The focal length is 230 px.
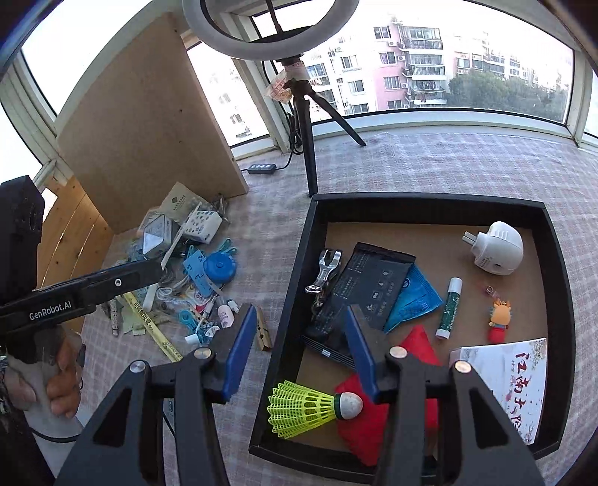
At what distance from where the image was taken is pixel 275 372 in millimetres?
201

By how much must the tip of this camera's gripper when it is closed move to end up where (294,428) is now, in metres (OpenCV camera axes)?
(-0.006, 0.126, 0.032)

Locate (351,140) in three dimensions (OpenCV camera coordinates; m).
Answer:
(0.107, -0.228, 0.434)

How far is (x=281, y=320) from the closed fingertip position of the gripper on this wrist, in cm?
10.9

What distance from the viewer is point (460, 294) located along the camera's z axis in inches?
8.56

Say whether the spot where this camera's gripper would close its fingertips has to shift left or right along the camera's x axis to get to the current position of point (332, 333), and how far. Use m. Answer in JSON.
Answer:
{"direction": "right", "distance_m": 0.032}

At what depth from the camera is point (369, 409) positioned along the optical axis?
16.1cm

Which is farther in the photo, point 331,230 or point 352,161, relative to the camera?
point 352,161

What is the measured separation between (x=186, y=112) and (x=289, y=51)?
0.207 m

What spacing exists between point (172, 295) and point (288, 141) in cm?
38.7

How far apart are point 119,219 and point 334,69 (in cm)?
70.5

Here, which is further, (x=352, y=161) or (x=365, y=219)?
(x=352, y=161)

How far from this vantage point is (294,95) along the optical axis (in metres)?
0.297

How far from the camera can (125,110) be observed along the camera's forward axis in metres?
0.301

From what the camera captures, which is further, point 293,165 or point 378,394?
point 293,165

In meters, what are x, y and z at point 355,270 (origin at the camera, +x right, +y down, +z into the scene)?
(0.065, 0.025, 0.263)

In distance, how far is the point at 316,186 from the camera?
1.203ft

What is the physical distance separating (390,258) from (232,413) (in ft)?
0.904

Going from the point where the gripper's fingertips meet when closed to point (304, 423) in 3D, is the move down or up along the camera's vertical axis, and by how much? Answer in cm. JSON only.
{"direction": "down", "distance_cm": 11.8}

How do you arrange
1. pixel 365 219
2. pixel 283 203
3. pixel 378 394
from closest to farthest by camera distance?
pixel 378 394
pixel 365 219
pixel 283 203

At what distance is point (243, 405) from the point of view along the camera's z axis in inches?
9.05

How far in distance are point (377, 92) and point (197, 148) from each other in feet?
1.264

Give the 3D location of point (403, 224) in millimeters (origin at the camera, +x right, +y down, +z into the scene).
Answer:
(140, -33, 291)

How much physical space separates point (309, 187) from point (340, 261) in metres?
0.152

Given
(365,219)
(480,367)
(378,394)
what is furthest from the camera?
(365,219)

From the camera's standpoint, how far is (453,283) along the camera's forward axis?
0.214 meters

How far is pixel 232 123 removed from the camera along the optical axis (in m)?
0.474
